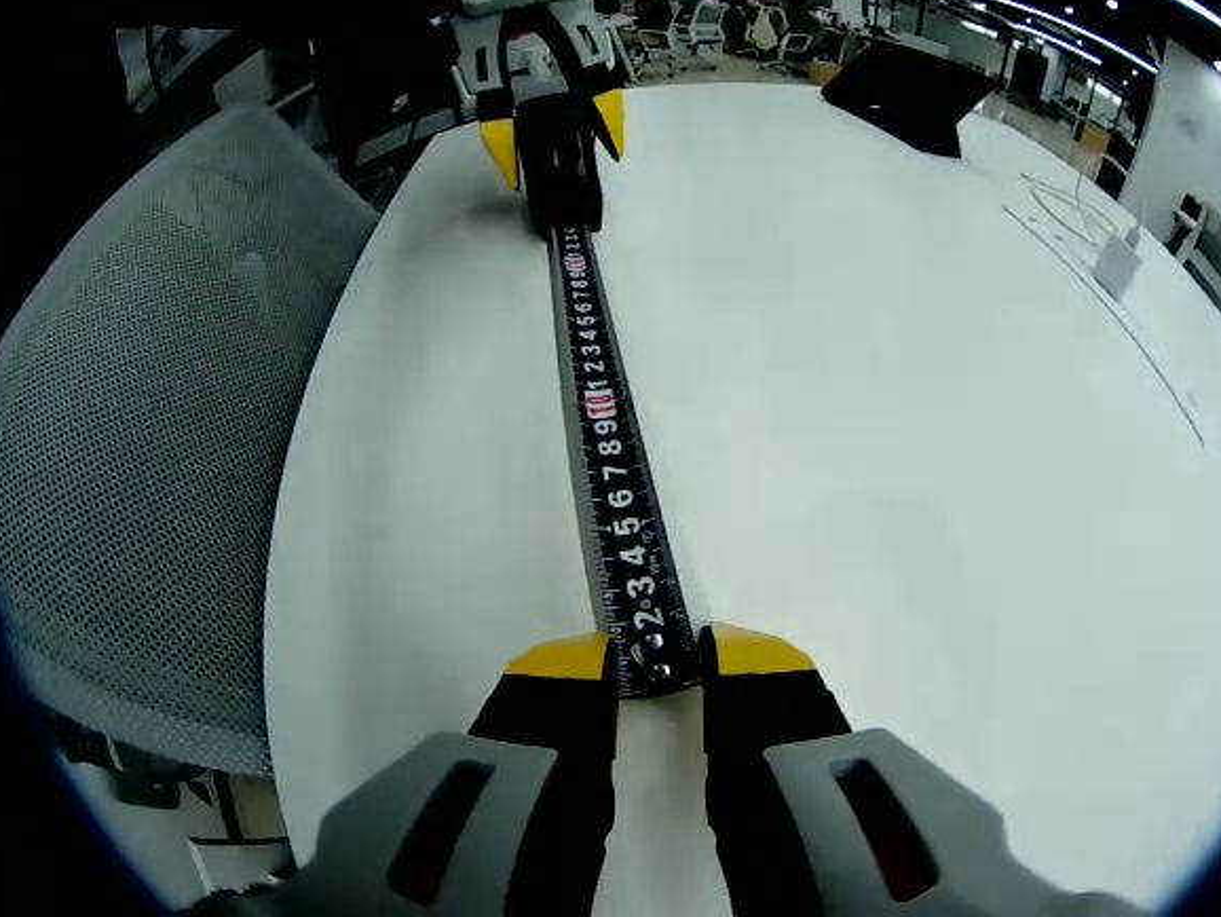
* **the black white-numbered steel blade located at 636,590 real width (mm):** 25
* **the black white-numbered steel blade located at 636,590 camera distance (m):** 0.13
